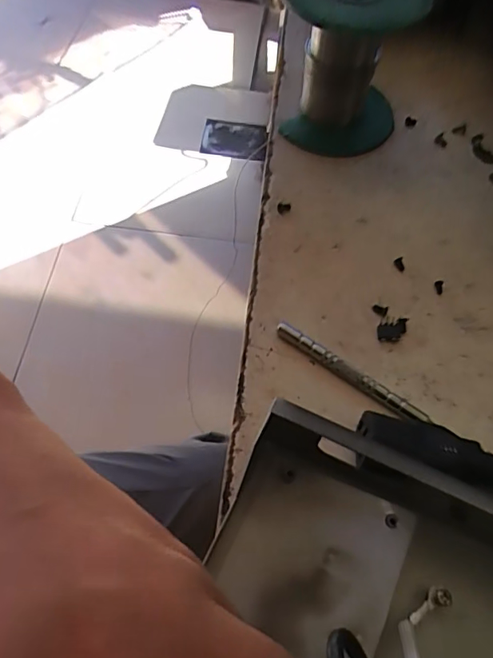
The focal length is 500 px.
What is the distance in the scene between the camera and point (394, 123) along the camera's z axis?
0.917 ft

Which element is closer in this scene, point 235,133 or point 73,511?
point 73,511

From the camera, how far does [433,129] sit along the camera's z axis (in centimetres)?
28.0

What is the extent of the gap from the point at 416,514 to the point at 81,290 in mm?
1020

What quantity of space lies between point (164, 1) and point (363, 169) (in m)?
1.544

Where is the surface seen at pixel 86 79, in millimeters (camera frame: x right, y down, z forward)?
(-383, -598, 1265)

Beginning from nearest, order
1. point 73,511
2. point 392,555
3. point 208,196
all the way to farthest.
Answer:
1. point 73,511
2. point 392,555
3. point 208,196

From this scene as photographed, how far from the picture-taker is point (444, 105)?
0.951 ft

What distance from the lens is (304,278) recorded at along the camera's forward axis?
0.228 m

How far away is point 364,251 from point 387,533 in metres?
0.128

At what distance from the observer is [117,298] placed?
110.5 centimetres

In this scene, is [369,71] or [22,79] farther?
[22,79]

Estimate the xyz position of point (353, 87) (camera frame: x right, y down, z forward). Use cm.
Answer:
(5.5, -12.3, 26.1)

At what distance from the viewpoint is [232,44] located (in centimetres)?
143.3

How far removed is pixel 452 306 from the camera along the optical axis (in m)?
0.222

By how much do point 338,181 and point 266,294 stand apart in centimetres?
7.9

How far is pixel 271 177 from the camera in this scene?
0.832 ft

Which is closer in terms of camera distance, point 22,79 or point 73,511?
point 73,511

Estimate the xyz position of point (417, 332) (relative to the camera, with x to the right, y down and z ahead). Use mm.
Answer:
(75, 2, 215)

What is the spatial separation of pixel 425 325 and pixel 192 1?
1.513 meters

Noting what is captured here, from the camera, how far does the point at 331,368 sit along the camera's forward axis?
0.203 m

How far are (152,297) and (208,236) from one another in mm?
194

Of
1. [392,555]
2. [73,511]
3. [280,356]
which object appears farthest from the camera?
[280,356]
